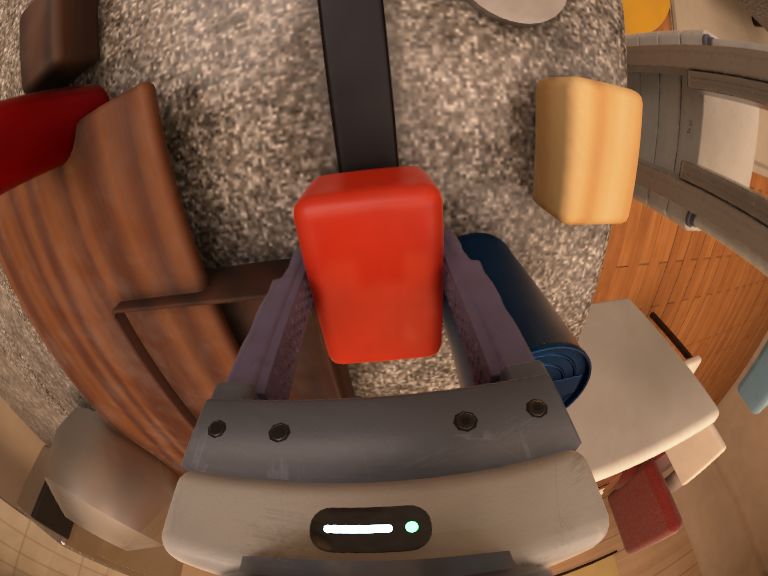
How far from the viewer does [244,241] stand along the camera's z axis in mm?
215

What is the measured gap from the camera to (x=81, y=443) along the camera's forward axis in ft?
0.873

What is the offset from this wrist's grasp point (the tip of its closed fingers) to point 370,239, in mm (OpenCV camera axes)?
(-1, 2, -48)

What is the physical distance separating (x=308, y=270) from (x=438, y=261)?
0.054 meters

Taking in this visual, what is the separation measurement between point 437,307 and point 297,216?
0.072 meters

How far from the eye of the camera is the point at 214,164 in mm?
182

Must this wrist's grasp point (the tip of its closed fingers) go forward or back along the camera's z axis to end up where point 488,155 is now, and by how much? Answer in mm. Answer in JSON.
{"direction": "forward", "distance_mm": 20}

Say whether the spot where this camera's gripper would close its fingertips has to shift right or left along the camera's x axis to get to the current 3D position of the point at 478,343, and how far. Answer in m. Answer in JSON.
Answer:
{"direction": "right", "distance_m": 0.032}

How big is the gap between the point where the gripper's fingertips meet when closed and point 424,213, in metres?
0.057

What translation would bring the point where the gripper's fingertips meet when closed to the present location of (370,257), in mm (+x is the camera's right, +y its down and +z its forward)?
(-1, 9, -43)

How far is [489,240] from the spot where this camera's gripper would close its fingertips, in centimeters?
8.8

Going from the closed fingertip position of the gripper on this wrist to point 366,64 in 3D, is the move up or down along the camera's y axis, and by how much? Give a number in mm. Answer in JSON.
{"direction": "up", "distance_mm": 97}

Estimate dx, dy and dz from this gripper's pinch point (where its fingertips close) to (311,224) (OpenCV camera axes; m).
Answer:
(-0.023, -0.003, -0.052)

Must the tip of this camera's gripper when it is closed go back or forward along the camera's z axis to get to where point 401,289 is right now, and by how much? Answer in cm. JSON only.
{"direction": "back", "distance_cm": 3.5}

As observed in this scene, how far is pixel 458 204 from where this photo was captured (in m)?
0.206

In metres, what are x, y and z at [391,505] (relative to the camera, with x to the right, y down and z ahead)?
(0.001, 0.035, 0.042)

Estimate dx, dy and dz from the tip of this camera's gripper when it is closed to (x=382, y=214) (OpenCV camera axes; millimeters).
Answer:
(4, -6, -53)

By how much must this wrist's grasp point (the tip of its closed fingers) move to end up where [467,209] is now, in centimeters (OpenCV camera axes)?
(6.2, -3.4, 4.1)

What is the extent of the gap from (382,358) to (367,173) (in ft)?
0.294

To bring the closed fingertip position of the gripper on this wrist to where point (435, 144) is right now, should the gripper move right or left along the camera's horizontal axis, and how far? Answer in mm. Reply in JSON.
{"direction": "right", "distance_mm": 37}
